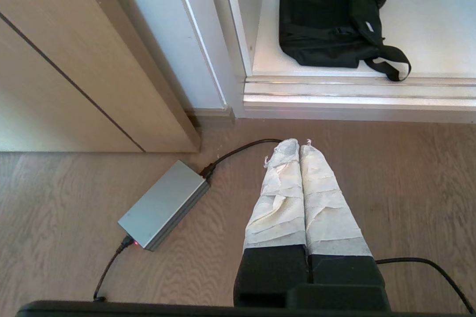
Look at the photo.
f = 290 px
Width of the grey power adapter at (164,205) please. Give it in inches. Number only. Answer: 4.5
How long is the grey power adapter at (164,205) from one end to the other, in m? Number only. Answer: 0.216
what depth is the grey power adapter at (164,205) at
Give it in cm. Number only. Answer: 71.4
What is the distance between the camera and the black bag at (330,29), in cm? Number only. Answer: 76.7
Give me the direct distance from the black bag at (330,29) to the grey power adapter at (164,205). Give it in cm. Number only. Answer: 63.6
